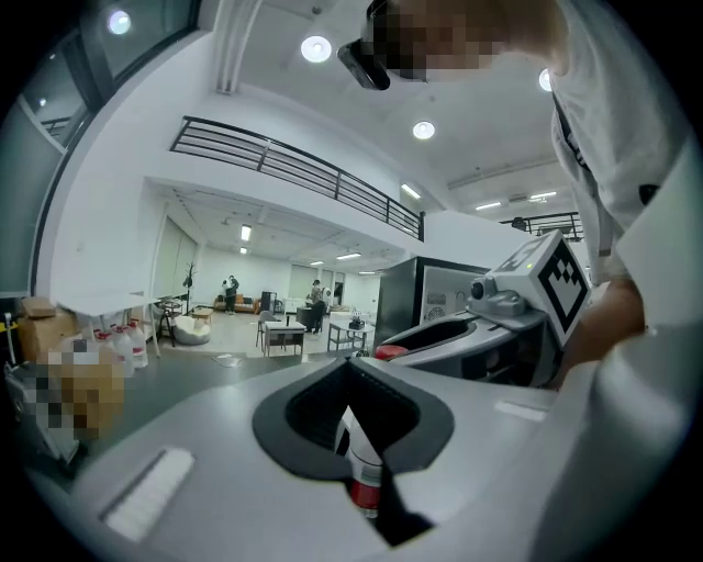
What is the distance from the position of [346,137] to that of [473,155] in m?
4.370

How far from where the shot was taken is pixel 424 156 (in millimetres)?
4649

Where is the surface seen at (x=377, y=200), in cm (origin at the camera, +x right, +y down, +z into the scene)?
(80.1, -195.6, 395.3)

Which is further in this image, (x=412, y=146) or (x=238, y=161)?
(x=412, y=146)

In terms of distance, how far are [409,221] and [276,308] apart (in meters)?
6.161

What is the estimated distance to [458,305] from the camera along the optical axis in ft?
2.056

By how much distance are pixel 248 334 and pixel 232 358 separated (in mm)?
2081

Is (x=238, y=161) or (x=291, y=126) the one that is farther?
(x=291, y=126)

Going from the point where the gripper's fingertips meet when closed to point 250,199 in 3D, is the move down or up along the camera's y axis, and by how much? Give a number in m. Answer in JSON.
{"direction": "up", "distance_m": 1.247}

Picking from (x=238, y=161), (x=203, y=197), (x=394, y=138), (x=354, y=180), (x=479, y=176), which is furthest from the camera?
(x=479, y=176)

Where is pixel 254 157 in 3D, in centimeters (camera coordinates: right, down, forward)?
(-156.9, -205.8, 226.5)

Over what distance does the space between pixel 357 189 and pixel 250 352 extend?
4.136m

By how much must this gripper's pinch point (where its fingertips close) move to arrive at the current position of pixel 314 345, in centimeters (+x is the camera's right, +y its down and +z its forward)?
(-76.3, 161.0, 370.7)

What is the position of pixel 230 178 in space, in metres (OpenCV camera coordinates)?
(-1.716, -1.469, 1.949)

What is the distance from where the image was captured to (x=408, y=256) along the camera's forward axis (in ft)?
14.160

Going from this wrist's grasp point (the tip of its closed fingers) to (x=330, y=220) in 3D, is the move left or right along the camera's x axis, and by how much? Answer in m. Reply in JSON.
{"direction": "left", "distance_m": 0.294}

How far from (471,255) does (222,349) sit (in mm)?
5977

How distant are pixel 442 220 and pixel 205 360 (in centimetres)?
614.9

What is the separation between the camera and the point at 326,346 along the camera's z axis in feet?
12.508

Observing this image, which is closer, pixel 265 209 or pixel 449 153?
pixel 265 209

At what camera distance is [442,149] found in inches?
165.58

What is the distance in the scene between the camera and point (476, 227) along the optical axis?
350.1 cm

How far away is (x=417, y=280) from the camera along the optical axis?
1.346 ft

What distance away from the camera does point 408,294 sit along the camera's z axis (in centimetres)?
44.4

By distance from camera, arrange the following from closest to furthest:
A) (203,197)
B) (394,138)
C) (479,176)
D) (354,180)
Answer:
(203,197) → (354,180) → (394,138) → (479,176)

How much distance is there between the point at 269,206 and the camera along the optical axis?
96.75 inches

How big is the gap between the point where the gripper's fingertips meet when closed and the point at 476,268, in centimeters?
50.6
